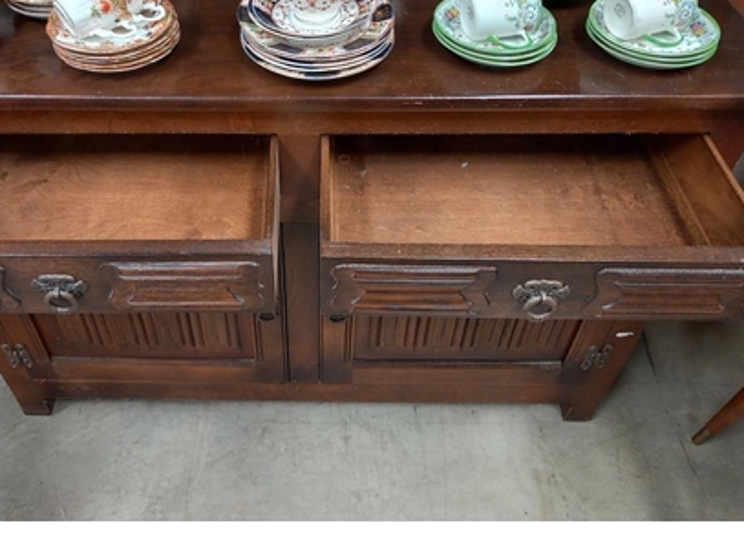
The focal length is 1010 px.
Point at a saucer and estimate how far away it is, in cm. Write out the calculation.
Position in the image: (490, 44)
Opposite edges: (434, 26), (549, 42)
Span in pixels = √((549 − 434)² + (42 − 26)²) = 116 px
Actual span ≈ 13.6 cm
Depth = focal length × actual span ÷ span in pixels = 1010 × 13.6 ÷ 116 = 118.4 cm
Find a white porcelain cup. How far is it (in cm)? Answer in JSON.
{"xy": [651, 6], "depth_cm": 115.0}
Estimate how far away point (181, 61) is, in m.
1.204
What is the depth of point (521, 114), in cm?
117.0
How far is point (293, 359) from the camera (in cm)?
144.2
